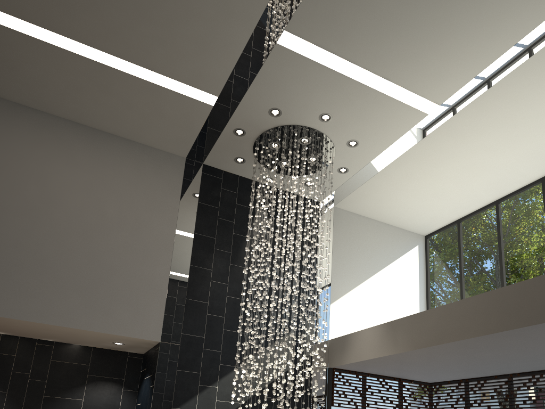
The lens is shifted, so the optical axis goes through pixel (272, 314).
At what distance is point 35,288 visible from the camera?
20.4 ft

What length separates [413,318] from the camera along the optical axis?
6259 millimetres

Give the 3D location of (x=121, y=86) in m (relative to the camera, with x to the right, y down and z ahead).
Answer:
(-2.03, -3.07, 6.17)

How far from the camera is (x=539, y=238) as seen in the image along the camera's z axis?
735 centimetres

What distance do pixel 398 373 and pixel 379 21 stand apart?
5.31 meters

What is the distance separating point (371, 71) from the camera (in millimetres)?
5629

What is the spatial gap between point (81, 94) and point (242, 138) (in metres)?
2.32

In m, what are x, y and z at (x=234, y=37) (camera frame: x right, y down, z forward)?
(-0.44, -3.20, 5.29)

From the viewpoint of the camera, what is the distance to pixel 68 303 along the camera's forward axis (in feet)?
20.8

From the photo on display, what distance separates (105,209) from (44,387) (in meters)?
2.92

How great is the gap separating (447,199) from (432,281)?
5.71 ft

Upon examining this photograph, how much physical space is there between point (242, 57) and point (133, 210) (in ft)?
9.06

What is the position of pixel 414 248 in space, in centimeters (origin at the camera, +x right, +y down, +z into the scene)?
(295, -137, 955)

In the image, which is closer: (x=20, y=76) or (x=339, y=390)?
(x=20, y=76)

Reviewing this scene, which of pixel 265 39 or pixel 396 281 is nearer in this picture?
pixel 265 39

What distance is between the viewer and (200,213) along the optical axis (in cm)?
755

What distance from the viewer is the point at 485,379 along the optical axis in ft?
25.3

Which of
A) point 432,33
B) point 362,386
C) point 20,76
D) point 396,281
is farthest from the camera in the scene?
point 396,281

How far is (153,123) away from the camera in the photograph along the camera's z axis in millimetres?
6855

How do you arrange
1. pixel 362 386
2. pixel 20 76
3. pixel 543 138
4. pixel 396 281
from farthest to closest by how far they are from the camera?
pixel 396 281 → pixel 362 386 → pixel 543 138 → pixel 20 76

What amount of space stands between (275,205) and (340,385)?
134 inches

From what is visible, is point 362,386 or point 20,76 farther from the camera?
point 362,386

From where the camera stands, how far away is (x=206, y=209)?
7.61 meters
